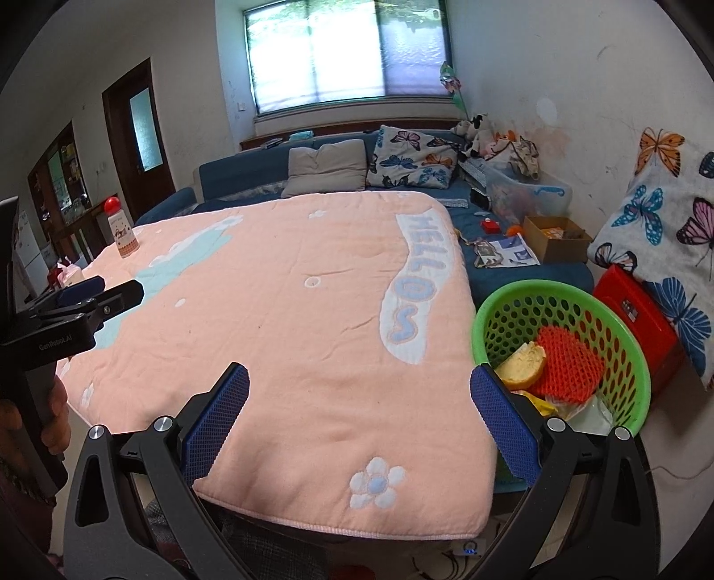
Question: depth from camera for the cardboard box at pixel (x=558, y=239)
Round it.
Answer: 0.8 m

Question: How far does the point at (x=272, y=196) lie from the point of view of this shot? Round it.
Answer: 1.9 m

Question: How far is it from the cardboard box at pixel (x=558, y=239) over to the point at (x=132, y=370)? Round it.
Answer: 1.2 m

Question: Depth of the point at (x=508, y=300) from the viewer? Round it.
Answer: 0.3 m

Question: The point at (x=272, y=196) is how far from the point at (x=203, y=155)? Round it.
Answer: 0.9 m

